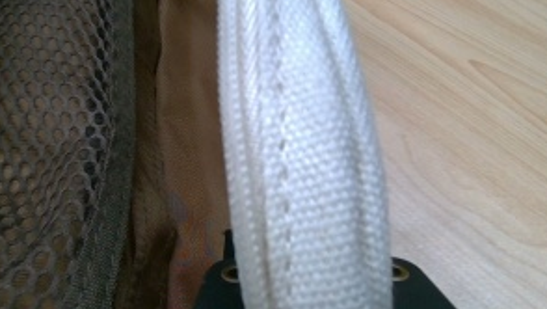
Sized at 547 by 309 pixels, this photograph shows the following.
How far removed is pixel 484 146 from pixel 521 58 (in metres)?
0.063

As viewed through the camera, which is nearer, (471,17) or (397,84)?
(397,84)

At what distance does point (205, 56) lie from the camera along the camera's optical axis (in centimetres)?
22.6

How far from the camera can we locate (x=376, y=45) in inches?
9.20

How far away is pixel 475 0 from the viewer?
24.8 cm

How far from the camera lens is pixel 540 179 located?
18.6cm

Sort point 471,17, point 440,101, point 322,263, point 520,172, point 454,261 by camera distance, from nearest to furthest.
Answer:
point 322,263
point 454,261
point 520,172
point 440,101
point 471,17

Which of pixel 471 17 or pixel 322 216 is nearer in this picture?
pixel 322 216

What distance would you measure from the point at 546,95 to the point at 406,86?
0.222 ft

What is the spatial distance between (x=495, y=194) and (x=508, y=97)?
5.7 cm

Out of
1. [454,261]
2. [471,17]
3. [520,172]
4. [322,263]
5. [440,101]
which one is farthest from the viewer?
[471,17]

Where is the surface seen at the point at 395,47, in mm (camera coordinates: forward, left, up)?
(232, -68, 59)

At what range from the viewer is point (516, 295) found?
16.1 cm

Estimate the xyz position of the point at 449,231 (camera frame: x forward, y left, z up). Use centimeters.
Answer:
(17.5, -7.5, -3.3)

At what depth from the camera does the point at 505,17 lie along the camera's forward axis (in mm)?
240

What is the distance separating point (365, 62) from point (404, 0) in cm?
5.6

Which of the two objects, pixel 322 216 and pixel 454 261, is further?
pixel 454 261

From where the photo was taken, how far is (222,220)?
7.08 inches

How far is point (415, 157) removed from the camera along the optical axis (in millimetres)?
195

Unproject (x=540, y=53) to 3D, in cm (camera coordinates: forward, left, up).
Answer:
(22.5, -14.2, 5.4)

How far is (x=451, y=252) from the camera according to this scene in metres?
0.171

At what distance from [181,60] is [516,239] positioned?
186 mm

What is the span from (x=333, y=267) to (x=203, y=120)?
15.8cm
